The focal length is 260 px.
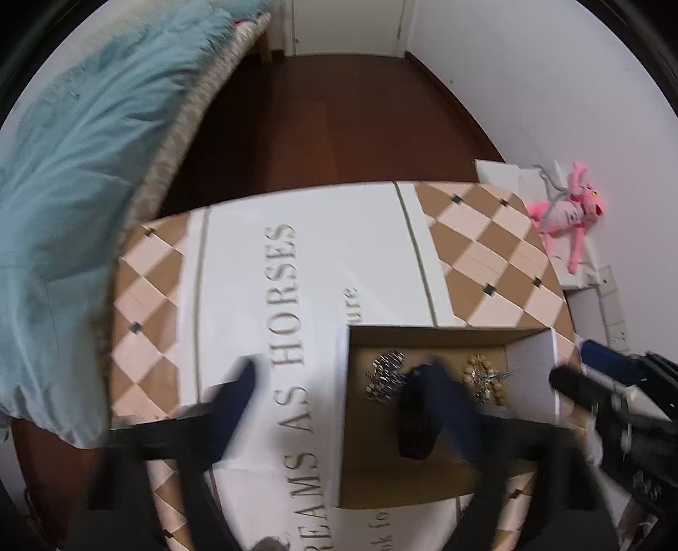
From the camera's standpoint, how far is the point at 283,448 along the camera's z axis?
0.612ft

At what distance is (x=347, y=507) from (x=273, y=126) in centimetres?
126.0

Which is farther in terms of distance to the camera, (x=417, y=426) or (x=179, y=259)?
(x=179, y=259)

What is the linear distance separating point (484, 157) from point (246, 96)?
4.271ft

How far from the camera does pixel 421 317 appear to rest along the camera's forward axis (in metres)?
0.234

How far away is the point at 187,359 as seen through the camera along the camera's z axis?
0.207m

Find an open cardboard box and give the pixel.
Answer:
(345, 424)

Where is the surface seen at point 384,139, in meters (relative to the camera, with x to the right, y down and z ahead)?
(0.189, -0.636, 0.973)

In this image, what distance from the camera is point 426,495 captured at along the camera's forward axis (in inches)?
5.00

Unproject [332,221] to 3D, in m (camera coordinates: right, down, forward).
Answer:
(-0.009, -0.070, 0.267)

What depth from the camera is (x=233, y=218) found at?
26.3cm

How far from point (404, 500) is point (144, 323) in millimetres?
282

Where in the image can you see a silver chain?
(384,375)

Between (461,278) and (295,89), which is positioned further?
(295,89)

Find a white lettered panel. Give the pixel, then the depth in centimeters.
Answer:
[305, 263], 24.8 centimeters

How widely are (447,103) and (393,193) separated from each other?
1.429m

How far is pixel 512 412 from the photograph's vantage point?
191 millimetres

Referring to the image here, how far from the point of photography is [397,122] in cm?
103.2

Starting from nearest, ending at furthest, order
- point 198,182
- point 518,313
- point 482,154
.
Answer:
point 518,313 → point 198,182 → point 482,154

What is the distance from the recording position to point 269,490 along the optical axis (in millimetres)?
170

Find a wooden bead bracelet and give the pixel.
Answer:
(487, 382)
